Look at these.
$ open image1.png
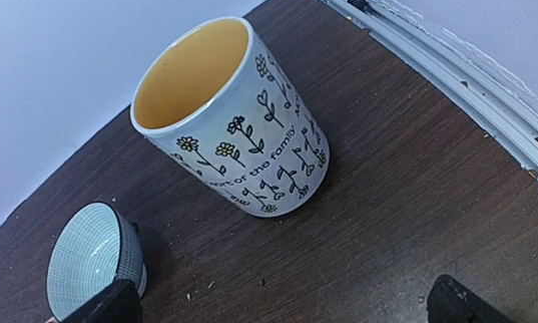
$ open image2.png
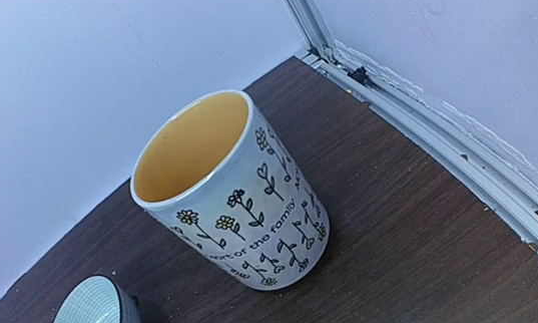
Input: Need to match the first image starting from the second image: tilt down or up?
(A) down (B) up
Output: (A)
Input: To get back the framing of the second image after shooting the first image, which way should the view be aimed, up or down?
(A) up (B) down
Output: (A)
